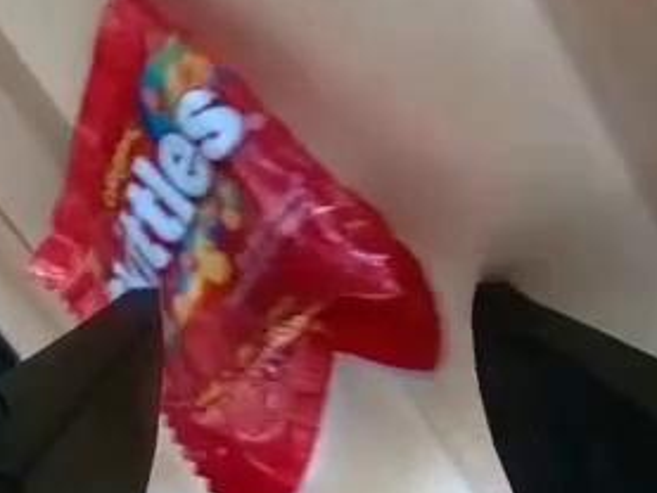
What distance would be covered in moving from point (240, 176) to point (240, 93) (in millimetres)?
11

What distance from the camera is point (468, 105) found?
0.293 ft

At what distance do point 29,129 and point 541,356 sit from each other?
98mm

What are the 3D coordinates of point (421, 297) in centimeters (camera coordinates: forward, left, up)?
(10.7, -1.2, -0.7)

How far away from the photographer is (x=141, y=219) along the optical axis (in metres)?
0.117

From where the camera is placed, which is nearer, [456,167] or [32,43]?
[456,167]

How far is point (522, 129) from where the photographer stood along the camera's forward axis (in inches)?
3.45

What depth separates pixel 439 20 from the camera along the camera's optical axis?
3.31 inches

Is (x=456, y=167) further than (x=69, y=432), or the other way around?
(x=456, y=167)

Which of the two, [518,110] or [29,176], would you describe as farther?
[29,176]

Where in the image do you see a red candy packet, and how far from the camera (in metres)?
(233,285), 0.110 metres

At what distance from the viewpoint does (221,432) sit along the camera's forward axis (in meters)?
0.129

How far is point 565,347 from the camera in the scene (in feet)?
0.289

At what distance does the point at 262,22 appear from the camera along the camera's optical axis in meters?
0.096

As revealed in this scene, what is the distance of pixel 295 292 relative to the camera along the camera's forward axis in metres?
0.106

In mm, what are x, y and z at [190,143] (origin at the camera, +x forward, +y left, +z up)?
(103, 19, 14)

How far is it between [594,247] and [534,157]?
0.013 metres

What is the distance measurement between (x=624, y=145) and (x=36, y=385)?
64 millimetres
